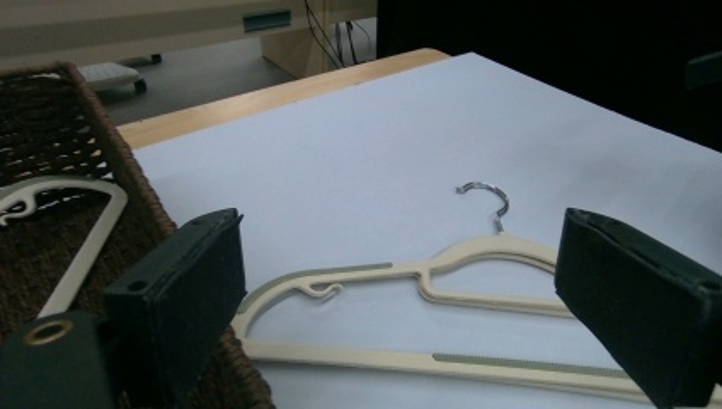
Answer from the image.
From the camera's point of view, is the point at <445, 145> more than 30 cm away?
a: No
b: Yes
Answer:
b: Yes
the point at <562, 305> further from lens than the point at <428, 111>
a: Yes
b: No
Answer:
b: No
For this image, determine the depth of the point at <189, 41>.
a: 200.9 cm
b: 92.2 cm
c: 136.1 cm
Answer:
c: 136.1 cm
Now determine: the point at <41, 302> or the point at <620, 321>, which is farther from the camera?
a: the point at <41, 302>
b: the point at <620, 321>
Answer:
a: the point at <41, 302>
how far away is the point at <309, 21> from the camera in this shot
a: 162.0 cm
b: 297.9 cm
Answer:
a: 162.0 cm
